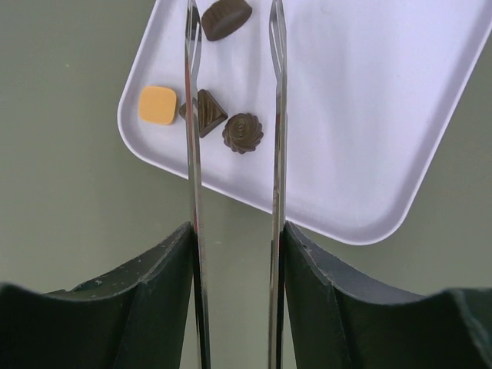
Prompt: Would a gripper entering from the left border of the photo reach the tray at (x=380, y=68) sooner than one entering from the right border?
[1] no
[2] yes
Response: 1

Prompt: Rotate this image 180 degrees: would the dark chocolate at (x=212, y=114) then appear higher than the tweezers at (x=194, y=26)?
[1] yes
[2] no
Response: 1

